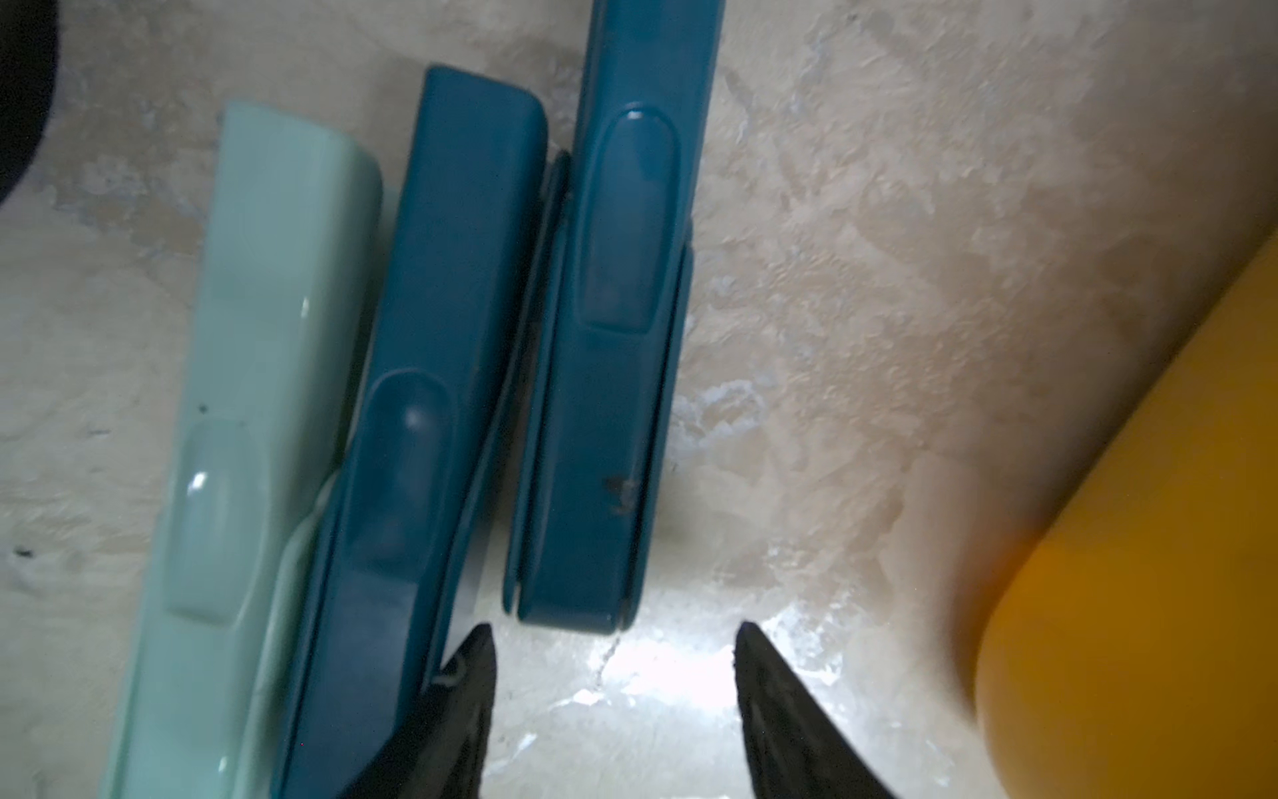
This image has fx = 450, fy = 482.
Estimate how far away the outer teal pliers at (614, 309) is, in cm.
8.1
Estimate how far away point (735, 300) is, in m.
0.111
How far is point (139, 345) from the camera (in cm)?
10.5
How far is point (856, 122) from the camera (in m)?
0.109
